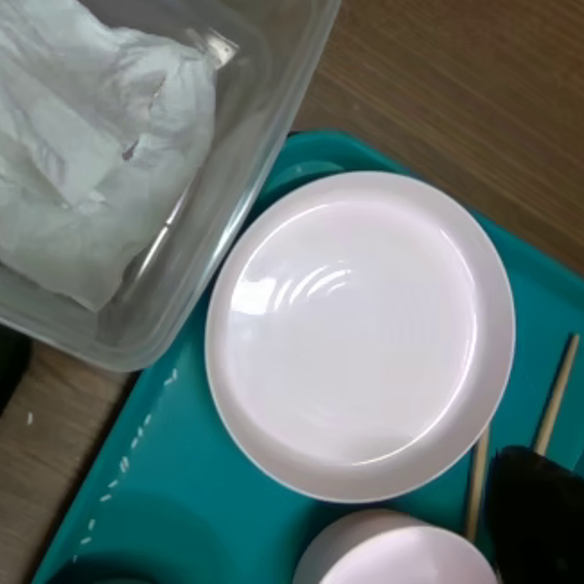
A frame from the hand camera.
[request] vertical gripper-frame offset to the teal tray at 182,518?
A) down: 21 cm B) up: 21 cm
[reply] A
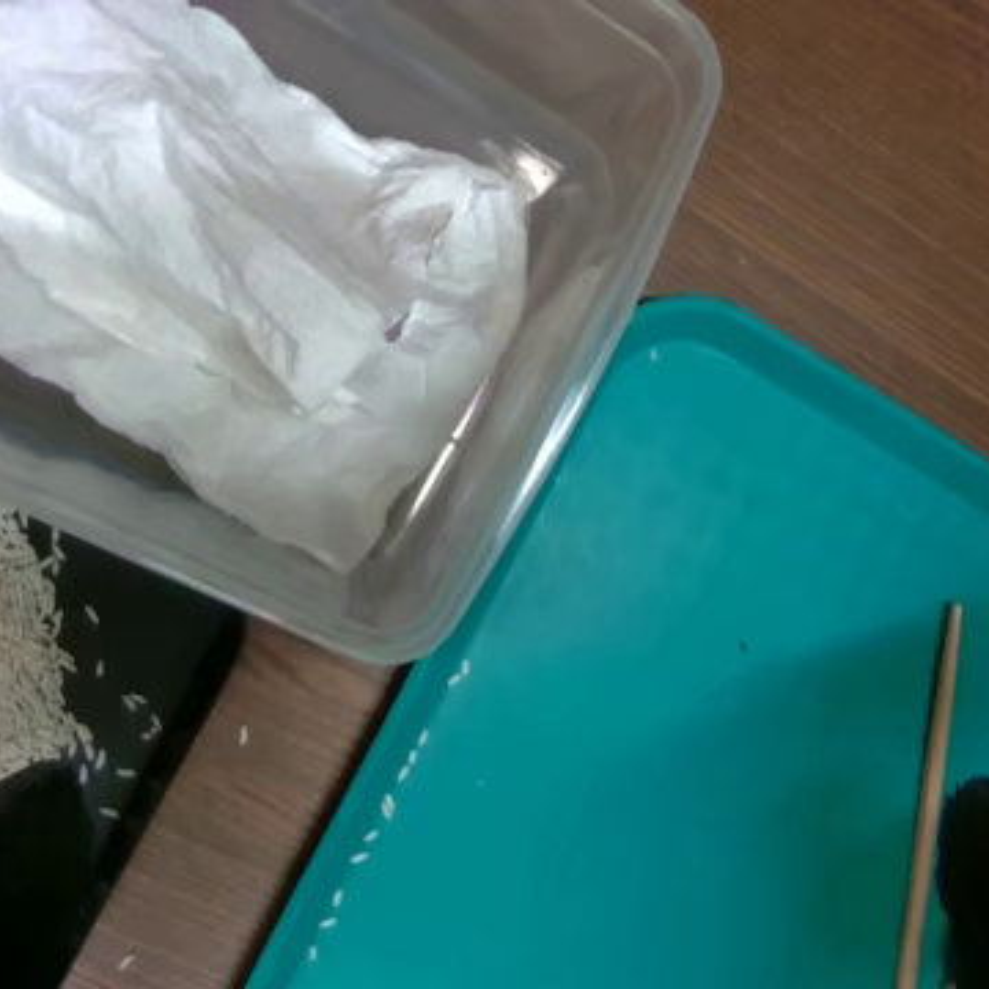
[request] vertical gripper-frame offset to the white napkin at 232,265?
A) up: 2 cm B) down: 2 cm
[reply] A
